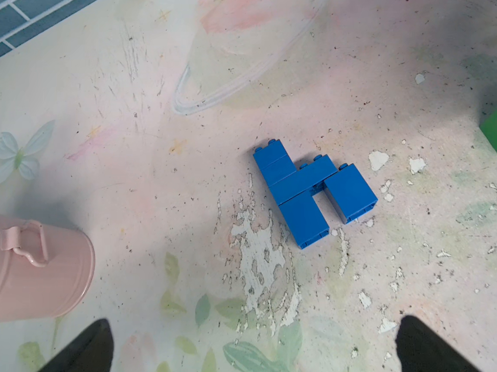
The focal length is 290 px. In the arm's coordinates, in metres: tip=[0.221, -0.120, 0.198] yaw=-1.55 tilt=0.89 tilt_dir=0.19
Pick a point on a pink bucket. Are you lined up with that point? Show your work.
Pink bucket: at (35, 283)
Going straight down, the gripper lands at: (298, 299)
Offset right in the image: about -0.234 m
Offset up in the image: about 0.015 m
Image right, in the arm's axes = (cos(yaw), sin(yaw)) = (cos(-1.55), sin(-1.55)) = (0.021, -1.000)
Image up, in the arm's axes = (-sin(yaw), cos(yaw)) = (1.000, 0.021)
Move = offset right * image right + offset up * image up = -0.234 * (0.021, -1.000) + 0.015 * (1.000, 0.021) = (0.010, 0.234) m
Goal = tip + move = (0.221, -0.120) + (0.010, 0.234) = (0.231, 0.114) m
Length of the move = sqrt(0.010^2 + 0.234^2) = 0.234 m
Lined up (within 0.02 m)? 0.234 >= 0.02, so no
